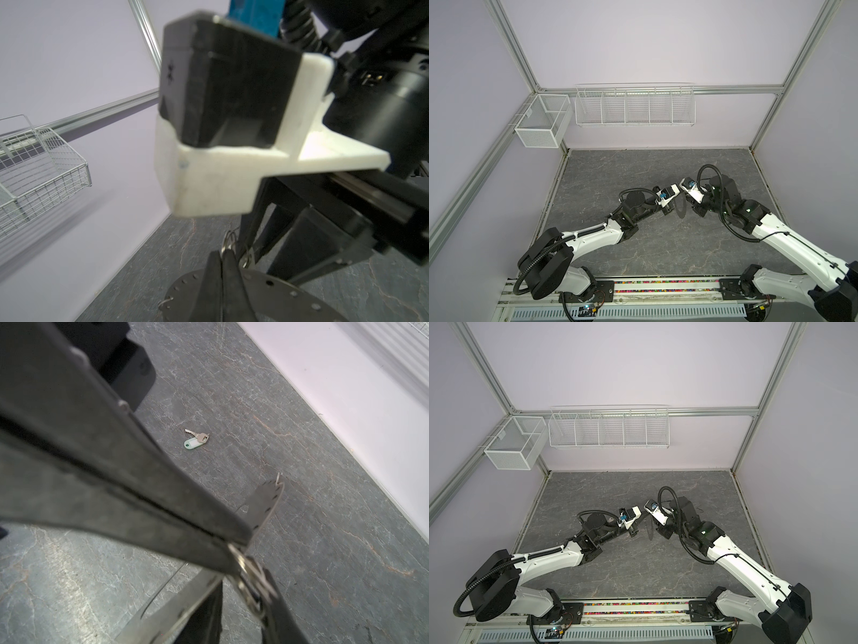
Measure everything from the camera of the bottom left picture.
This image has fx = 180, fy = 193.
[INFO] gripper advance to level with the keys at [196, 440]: 31.8 cm
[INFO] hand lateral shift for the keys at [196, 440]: 8.9 cm to the left
